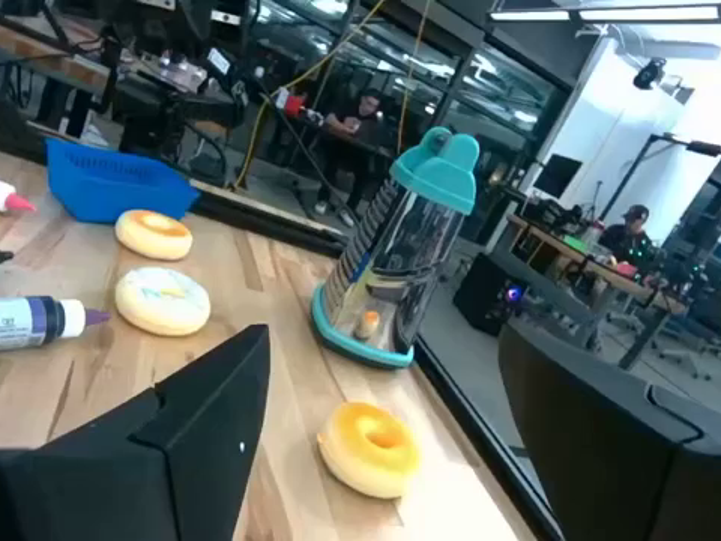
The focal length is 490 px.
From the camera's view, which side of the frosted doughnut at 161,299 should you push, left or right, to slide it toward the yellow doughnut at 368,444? Left
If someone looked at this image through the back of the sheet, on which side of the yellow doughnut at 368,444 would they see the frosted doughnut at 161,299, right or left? Right
